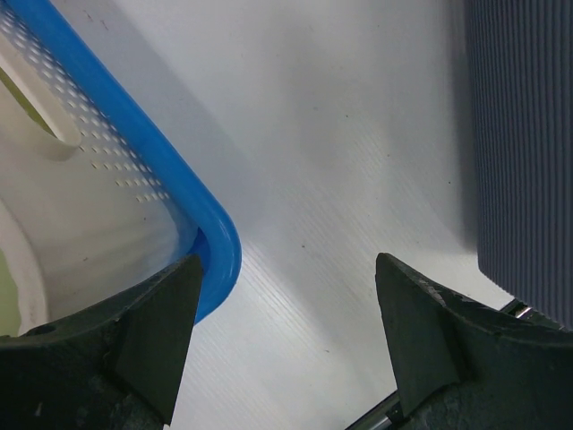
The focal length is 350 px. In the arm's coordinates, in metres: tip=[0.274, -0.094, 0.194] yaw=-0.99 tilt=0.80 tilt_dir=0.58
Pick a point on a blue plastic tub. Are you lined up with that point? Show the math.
Blue plastic tub: at (218, 246)
Going straight down, the gripper lands at: (289, 219)
Gap right in the image: about -0.043 m
Gap up in the image: about -0.005 m
Image right, in the arm's axes = (cos(yaw), sin(yaw)) = (cos(-0.99), sin(-0.99)) = (0.549, -0.836)
Image up, in the arm's axes = (-sin(yaw), cos(yaw)) = (0.836, 0.549)
Move = gap right * image right + gap up * image up = -0.043 * (0.549, -0.836) + (-0.005) * (0.836, 0.549) = (-0.028, 0.033) m
Goal = tip + move = (0.274, -0.094) + (-0.028, 0.033) = (0.246, -0.061) m
Length of the move = sqrt((-0.028)^2 + 0.033^2) = 0.043 m
Lined up (within 0.02 m)? 0.043 >= 0.02, so no
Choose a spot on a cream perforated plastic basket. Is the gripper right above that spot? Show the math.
Cream perforated plastic basket: at (90, 224)
Going straight down, the gripper lands at: (289, 219)
Gap right in the image: about -0.080 m
Gap up in the image: about 0.017 m
Image right, in the arm's axes = (cos(yaw), sin(yaw)) = (cos(-0.99), sin(-0.99)) = (0.549, -0.836)
Image up, in the arm's axes = (-sin(yaw), cos(yaw)) = (0.836, 0.549)
Move = gap right * image right + gap up * image up = -0.080 * (0.549, -0.836) + 0.017 * (0.836, 0.549) = (-0.030, 0.076) m
Goal = tip + move = (0.274, -0.094) + (-0.030, 0.076) = (0.244, -0.018) m
Length of the move = sqrt((-0.030)^2 + 0.076^2) = 0.082 m
Lined up (within 0.02 m)? 0.082 >= 0.02, so no
